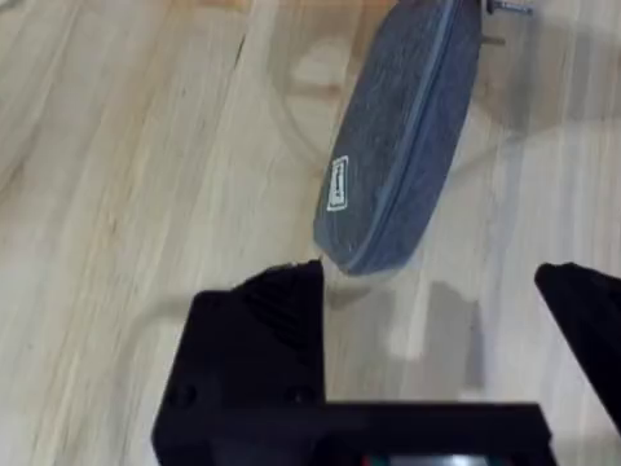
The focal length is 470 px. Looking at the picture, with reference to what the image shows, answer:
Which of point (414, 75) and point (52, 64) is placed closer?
point (414, 75)

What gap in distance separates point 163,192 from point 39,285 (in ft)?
0.37

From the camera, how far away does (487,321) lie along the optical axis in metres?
0.36

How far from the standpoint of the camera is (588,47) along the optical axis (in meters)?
0.41

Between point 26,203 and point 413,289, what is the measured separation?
303mm

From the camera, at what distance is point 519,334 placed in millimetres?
358

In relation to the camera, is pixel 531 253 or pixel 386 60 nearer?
pixel 386 60

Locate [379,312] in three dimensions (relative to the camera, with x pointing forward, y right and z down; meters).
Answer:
(0.358, 0.053, 0.061)

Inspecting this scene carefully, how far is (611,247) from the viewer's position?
375mm

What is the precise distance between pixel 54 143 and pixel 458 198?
323 mm

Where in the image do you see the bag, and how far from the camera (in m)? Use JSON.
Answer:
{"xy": [338, 184], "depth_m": 0.330}

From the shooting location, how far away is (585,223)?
0.38m

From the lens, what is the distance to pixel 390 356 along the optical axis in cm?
35.2

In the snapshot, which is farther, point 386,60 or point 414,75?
point 386,60

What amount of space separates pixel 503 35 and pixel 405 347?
28.2 cm

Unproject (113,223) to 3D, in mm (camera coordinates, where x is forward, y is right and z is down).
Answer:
(366, -151, -7)

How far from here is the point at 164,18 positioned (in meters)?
0.40

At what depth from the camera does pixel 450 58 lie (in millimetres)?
308
